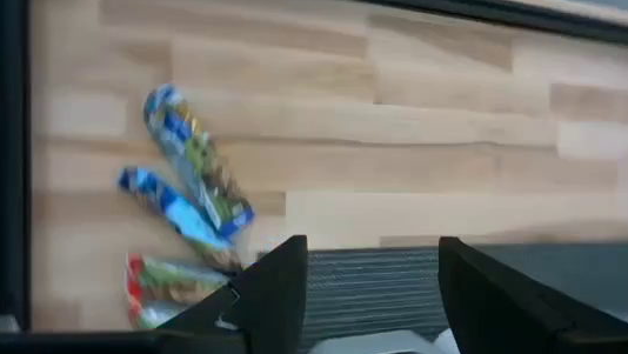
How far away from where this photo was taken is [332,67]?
1.190 ft

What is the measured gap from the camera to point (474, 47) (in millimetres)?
393

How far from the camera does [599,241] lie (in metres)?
0.435

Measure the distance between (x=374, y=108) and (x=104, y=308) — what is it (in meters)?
0.299

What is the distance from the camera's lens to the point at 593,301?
435 millimetres

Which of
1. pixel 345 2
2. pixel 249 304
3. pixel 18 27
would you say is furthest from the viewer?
pixel 345 2

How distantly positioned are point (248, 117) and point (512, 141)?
0.928 ft

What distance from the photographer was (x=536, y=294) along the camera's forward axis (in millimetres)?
67

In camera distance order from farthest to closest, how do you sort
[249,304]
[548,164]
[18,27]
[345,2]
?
[548,164], [345,2], [18,27], [249,304]

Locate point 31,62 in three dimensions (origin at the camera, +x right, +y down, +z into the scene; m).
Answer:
(-0.221, -0.089, 0.313)

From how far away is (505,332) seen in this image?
67 mm

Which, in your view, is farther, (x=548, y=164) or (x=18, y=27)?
(x=548, y=164)

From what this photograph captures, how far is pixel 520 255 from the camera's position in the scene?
0.412 meters

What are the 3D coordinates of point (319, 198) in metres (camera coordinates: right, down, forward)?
(0.006, 0.020, 0.363)

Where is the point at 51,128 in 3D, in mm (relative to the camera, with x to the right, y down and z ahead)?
(-209, -38, 317)

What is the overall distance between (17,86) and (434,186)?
369 mm

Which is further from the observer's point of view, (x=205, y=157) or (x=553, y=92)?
(x=553, y=92)

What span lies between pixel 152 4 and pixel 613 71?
0.504 metres

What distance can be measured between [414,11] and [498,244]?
262 millimetres

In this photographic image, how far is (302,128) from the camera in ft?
1.176

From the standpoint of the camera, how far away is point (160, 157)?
0.334 meters

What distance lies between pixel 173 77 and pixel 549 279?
0.453 meters

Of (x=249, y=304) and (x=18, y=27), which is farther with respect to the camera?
(x=18, y=27)
